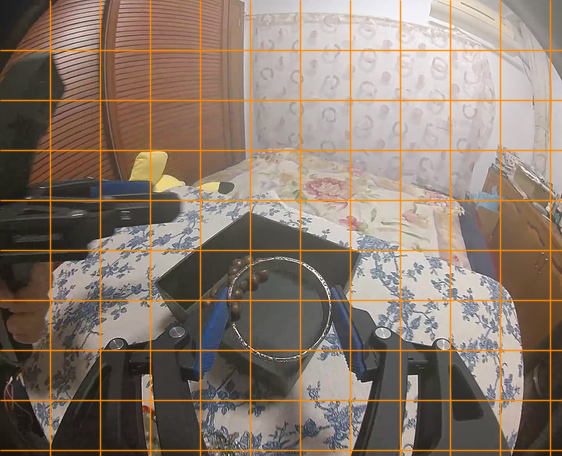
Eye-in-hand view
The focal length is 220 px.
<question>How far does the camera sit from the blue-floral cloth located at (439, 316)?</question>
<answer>0.182 m.</answer>
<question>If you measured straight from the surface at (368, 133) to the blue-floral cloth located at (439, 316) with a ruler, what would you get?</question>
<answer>1.888 m.</answer>
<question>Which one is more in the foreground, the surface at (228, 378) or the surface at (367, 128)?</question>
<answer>The surface at (228, 378).</answer>
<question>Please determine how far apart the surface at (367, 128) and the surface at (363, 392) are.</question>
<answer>1.981 m.</answer>
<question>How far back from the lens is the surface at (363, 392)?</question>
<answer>0.133 m.</answer>
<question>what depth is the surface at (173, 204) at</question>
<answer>0.120 m.</answer>
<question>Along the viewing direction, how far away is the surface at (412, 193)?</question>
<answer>1.040 m.</answer>
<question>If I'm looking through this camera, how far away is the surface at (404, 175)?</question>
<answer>1.710 m.</answer>
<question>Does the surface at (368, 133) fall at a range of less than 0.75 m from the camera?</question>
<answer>No.</answer>
